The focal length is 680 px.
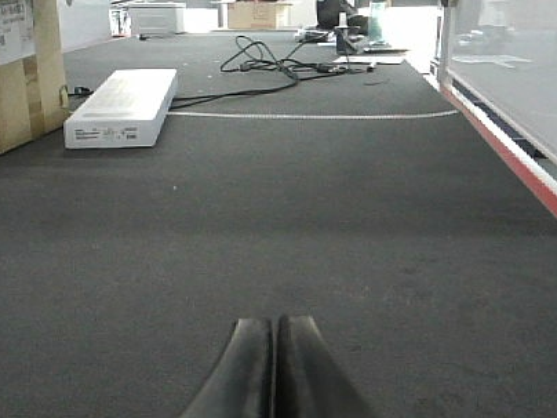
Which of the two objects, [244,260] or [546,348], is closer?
[546,348]

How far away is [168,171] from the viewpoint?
95.3 centimetres

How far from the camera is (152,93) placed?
4.170 ft

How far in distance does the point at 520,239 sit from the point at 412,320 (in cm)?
22.6

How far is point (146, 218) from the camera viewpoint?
2.526 ft

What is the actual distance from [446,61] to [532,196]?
0.990 m

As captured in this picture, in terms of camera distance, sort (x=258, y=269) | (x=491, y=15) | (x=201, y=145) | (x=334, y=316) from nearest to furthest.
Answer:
(x=334, y=316) < (x=258, y=269) < (x=201, y=145) < (x=491, y=15)

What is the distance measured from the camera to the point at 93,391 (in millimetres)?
452

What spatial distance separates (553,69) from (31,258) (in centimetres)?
71.3

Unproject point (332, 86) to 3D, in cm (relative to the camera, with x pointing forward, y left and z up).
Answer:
(167.3, -13.3, 30.2)

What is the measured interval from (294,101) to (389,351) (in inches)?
40.68

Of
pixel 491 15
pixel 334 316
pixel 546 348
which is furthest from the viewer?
pixel 491 15

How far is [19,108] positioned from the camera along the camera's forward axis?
3.511 feet

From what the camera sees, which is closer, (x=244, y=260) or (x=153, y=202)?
(x=244, y=260)

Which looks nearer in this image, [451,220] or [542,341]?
[542,341]

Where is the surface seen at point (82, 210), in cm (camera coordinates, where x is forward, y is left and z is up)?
(79.5, 22.9, -0.2)

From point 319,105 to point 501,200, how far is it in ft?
2.158

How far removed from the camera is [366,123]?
4.108ft

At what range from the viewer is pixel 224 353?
10.6 centimetres

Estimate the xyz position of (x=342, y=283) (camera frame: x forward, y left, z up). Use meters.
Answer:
(0.605, -0.057, -0.066)

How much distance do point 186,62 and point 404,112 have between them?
1040 millimetres

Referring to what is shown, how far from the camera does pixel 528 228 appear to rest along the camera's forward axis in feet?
2.411

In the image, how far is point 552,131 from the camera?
941mm
